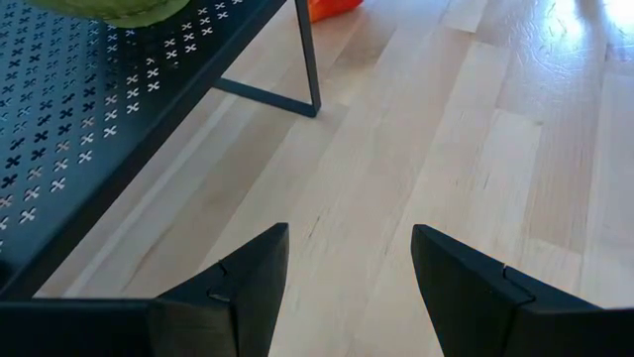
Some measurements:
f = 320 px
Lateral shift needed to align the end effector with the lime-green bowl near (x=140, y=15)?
left: 11.3 cm
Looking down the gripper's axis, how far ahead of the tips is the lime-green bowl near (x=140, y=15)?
10.6 cm
